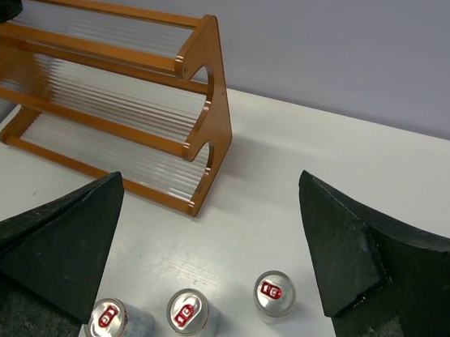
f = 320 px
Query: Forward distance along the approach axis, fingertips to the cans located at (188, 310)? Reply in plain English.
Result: Around 0.5 cm to go.
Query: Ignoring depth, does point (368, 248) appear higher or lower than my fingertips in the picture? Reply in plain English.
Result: Point (368, 248) is lower in the picture.
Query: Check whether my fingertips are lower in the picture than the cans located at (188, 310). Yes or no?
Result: No.
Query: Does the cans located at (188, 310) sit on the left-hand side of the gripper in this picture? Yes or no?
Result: Yes
